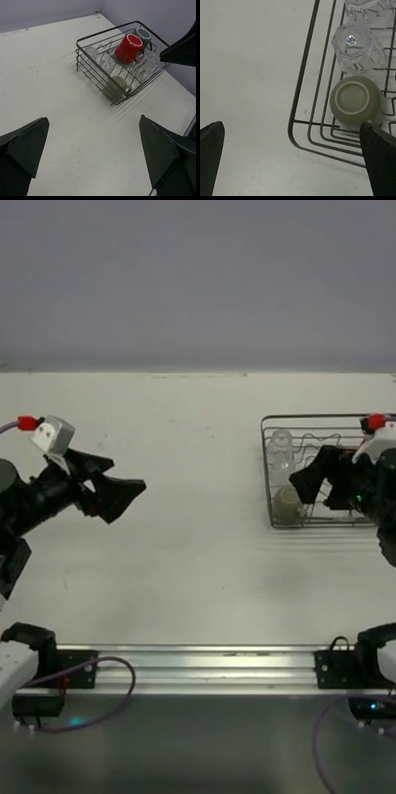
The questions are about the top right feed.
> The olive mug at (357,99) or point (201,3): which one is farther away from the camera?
point (201,3)
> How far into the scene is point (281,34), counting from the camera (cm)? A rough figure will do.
around 45 centimetres
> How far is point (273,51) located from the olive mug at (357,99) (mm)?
around 207 millimetres
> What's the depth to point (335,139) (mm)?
around 372 millimetres
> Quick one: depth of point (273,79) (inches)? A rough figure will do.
around 17 inches
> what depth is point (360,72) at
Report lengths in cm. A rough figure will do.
around 33 centimetres
